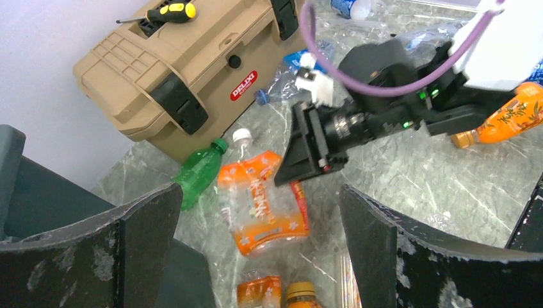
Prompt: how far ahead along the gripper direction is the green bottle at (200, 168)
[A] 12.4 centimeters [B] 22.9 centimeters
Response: [B]

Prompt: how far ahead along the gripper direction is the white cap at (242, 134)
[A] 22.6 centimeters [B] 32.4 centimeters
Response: [A]

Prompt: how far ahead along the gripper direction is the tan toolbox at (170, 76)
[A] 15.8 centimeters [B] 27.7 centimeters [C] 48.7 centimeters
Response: [B]

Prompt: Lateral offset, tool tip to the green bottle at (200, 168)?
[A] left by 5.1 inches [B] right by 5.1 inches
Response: [A]

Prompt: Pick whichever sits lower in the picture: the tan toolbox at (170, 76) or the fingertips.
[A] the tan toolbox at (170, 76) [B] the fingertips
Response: [B]

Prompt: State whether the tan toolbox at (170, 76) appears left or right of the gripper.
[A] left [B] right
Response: [A]

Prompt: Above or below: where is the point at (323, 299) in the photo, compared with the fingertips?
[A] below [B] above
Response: [A]

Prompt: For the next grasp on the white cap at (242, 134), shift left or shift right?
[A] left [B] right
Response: [A]

